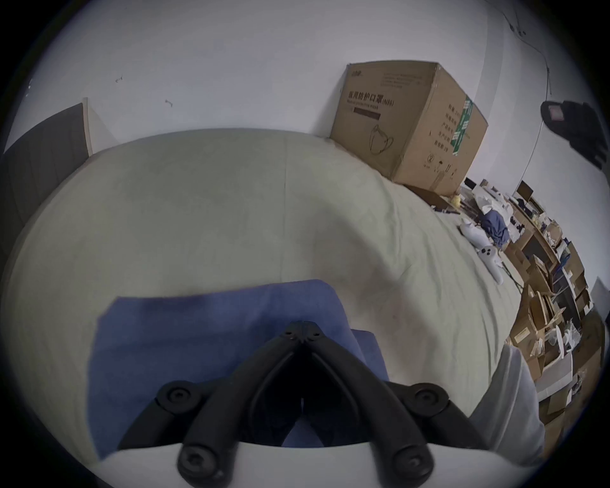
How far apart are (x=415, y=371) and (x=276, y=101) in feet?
3.632

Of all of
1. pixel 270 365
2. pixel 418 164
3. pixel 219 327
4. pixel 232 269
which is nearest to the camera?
pixel 270 365

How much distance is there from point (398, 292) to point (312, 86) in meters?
1.054

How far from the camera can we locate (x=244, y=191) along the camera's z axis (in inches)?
12.40

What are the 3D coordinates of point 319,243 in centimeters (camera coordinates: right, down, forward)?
(2.0, -0.1, 25.5)

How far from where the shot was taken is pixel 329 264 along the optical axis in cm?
22.9

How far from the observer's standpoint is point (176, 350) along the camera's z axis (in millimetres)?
103

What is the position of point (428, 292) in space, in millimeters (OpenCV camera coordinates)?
(189, 74, 228)

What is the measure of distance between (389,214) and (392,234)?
7.6 cm

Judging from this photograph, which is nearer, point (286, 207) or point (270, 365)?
point (270, 365)

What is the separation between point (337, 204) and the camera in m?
0.348

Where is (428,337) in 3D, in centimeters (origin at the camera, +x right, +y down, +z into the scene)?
(15.5, 11.8, 17.2)

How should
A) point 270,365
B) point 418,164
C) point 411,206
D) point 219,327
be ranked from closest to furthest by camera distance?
1. point 270,365
2. point 219,327
3. point 411,206
4. point 418,164

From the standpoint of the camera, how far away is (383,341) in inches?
6.50

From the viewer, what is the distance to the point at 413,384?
129mm

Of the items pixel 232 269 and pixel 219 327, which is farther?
pixel 232 269

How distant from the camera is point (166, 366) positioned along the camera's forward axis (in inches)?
3.55

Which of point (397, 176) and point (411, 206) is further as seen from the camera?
point (397, 176)

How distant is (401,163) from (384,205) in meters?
0.273

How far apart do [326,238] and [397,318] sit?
0.147m

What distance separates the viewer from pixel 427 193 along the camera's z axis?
61.5 cm

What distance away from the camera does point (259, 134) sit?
693 mm

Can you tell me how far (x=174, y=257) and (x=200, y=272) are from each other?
46 millimetres
